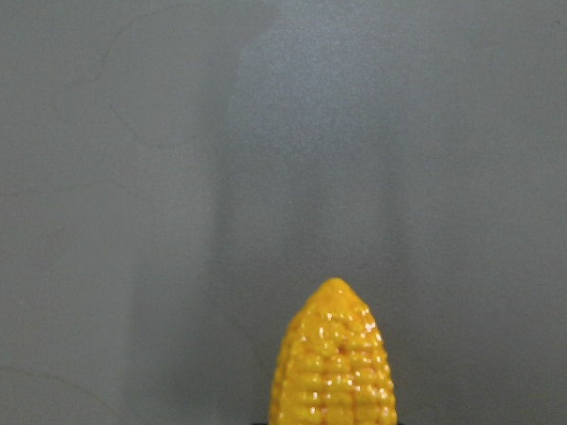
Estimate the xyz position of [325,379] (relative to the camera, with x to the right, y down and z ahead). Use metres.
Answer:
(0.012, 0.046, 0.120)

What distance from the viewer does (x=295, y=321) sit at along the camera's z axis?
136 mm

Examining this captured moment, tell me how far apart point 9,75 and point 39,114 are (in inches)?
0.98

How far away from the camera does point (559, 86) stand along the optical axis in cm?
18.6

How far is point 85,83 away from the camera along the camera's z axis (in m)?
0.193

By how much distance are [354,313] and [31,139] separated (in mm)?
154

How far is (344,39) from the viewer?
0.636 feet

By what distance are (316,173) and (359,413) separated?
3.74 inches

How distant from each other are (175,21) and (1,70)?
0.265 feet

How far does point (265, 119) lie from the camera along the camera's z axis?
0.611ft

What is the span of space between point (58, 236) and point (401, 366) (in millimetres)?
144

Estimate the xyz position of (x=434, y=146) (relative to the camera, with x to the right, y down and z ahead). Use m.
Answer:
(0.064, -0.028, 0.181)

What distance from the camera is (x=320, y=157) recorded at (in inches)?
7.15

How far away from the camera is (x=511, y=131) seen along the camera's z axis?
18.2cm

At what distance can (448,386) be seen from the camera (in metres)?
0.160

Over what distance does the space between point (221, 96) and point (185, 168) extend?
3.6 centimetres

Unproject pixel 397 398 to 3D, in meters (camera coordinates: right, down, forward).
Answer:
(0.042, 0.068, 0.159)

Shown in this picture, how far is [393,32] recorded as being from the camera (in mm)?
194
